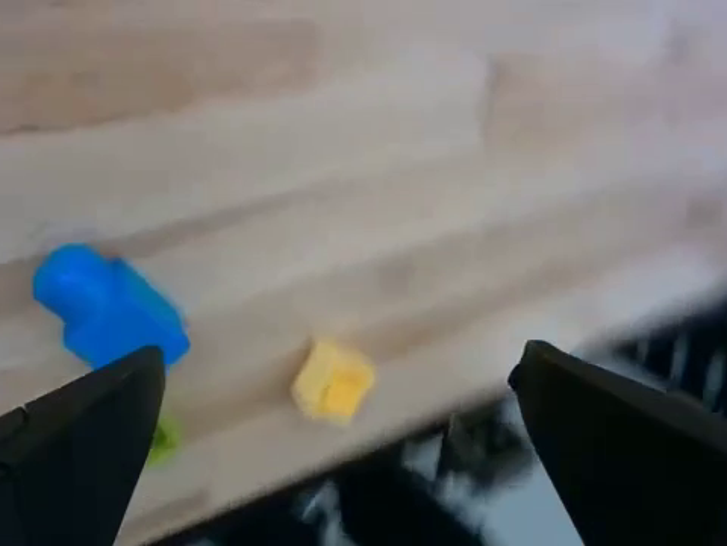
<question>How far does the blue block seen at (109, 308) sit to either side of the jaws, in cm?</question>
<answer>7.8 cm left.</answer>
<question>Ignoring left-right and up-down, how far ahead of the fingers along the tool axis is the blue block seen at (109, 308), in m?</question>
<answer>0.068 m.</answer>
